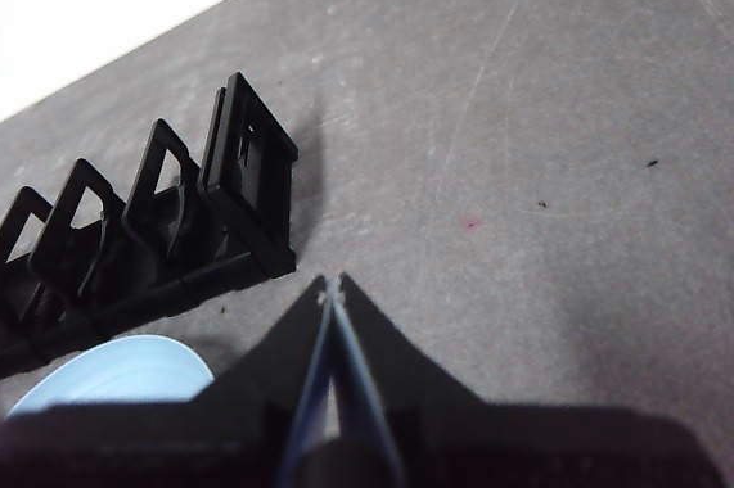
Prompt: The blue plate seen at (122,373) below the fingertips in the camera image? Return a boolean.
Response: True.

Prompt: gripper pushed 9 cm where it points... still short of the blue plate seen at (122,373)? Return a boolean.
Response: true

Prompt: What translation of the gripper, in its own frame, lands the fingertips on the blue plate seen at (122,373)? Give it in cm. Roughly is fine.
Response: 12 cm left, then 16 cm down, then 17 cm forward.

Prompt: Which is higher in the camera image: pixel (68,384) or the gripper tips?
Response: The gripper tips.

